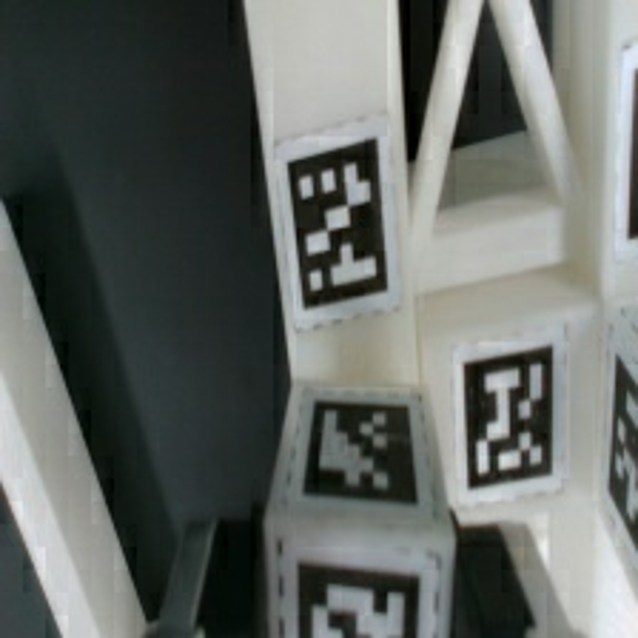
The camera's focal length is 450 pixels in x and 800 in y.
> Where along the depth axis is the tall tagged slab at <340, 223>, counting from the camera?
Approximately 10.0cm.
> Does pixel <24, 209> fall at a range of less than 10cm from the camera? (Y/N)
N.
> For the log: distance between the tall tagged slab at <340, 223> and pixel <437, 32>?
Approximately 10.6cm.
